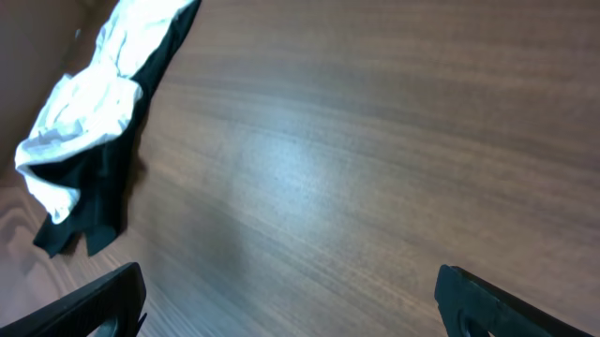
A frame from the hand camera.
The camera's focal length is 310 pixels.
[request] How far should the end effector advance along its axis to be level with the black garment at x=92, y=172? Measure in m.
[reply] Roughly 0.313 m.
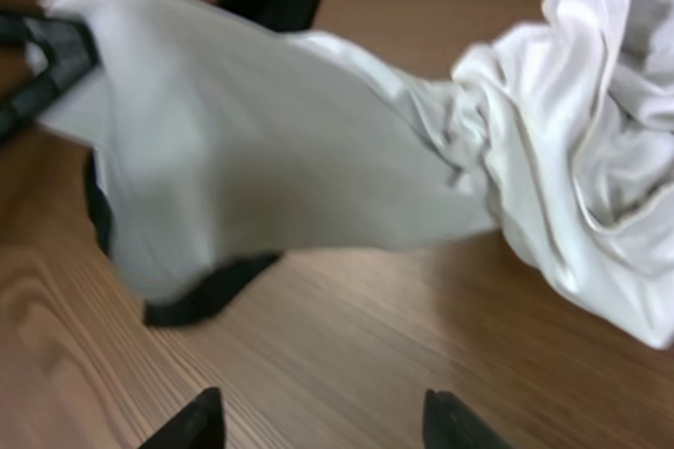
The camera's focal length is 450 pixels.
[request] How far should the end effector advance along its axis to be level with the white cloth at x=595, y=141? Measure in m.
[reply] Roughly 0.161 m.
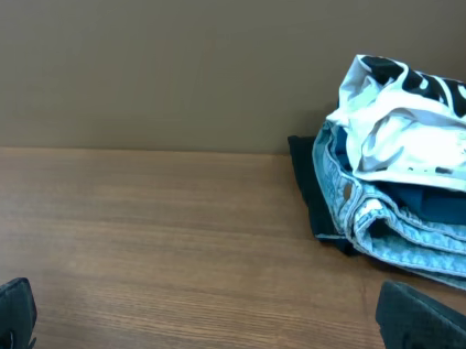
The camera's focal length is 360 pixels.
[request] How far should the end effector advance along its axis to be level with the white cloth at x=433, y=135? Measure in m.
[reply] Roughly 0.257 m.
